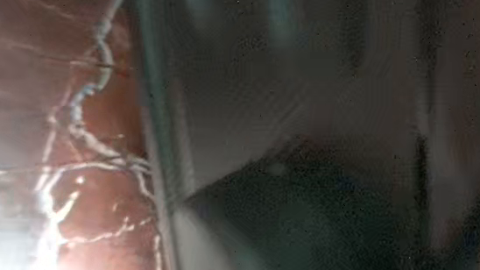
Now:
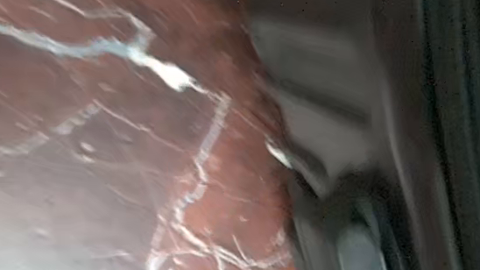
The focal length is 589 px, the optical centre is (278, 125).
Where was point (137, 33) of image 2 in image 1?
out of view
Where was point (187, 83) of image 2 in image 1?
out of view
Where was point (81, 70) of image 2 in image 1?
out of view
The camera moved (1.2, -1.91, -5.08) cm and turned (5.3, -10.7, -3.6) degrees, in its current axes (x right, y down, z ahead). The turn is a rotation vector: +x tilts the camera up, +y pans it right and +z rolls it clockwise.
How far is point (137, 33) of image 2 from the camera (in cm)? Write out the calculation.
In image 1: out of view, so can't triangulate
Depth: about 17.5 cm
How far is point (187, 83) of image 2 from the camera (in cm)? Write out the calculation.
In image 1: out of view, so can't triangulate
Depth: about 18.5 cm
